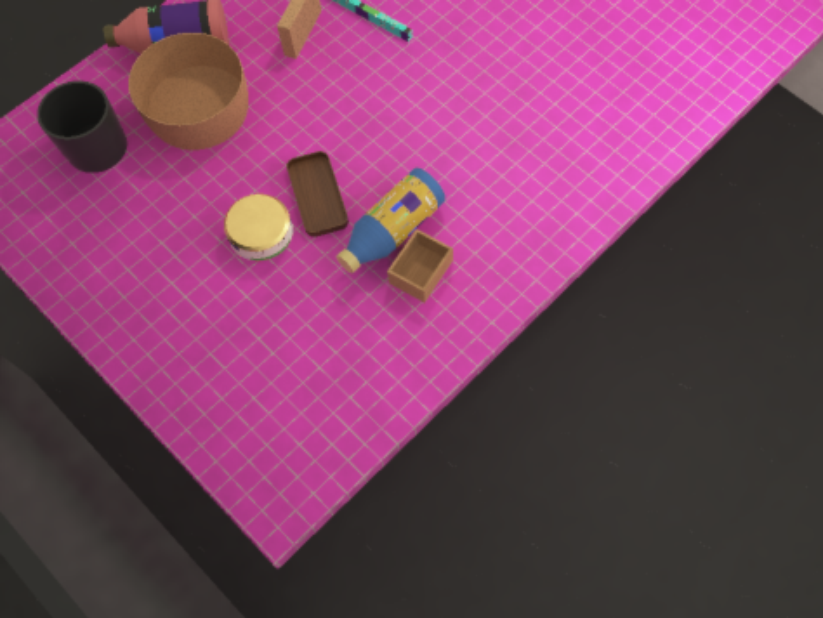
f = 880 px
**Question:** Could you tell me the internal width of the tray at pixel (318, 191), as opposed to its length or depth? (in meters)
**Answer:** 0.055

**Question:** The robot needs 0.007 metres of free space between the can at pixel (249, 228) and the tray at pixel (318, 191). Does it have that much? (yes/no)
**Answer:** Yes.

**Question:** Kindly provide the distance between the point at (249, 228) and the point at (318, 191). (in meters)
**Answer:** 0.115

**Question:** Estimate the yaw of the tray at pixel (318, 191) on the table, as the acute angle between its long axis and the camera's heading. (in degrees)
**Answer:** 12

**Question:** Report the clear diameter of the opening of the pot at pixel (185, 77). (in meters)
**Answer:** 0.150

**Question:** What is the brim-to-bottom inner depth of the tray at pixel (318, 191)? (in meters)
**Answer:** 0.010

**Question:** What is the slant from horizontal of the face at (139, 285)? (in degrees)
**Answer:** 0

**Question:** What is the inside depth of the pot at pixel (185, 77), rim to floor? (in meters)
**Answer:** 0.062

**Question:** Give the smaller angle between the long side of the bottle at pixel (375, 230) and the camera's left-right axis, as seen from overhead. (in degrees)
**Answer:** 47

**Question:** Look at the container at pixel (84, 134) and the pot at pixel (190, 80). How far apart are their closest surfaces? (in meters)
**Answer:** 0.027

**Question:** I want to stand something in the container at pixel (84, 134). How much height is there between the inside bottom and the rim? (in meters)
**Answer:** 0.082

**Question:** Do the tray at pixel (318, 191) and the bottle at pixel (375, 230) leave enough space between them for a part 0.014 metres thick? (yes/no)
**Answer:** Yes.

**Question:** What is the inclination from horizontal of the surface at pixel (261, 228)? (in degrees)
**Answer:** 0

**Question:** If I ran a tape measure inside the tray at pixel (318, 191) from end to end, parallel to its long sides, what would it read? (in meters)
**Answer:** 0.117

